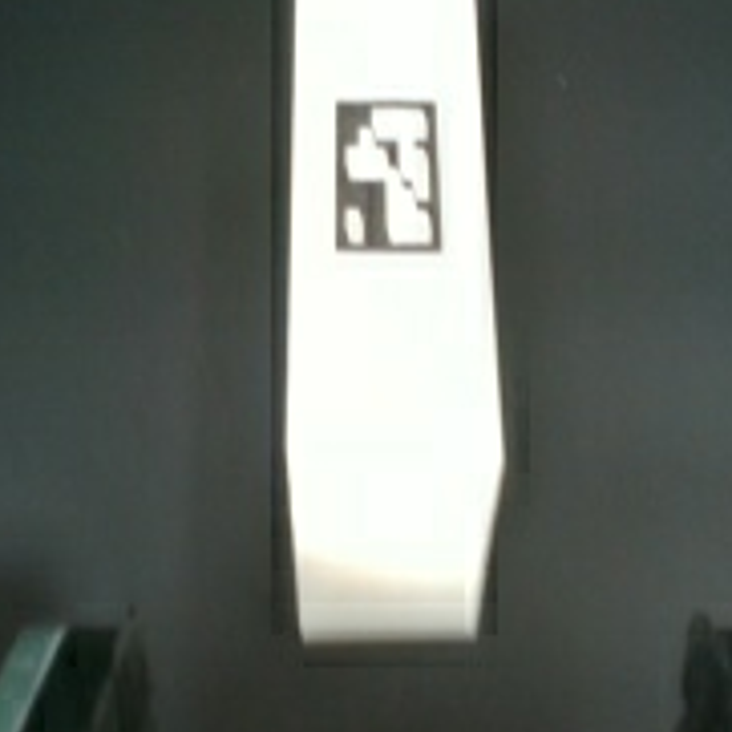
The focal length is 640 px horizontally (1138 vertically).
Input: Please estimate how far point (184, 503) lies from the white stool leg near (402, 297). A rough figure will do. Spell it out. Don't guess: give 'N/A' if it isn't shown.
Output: Six centimetres.
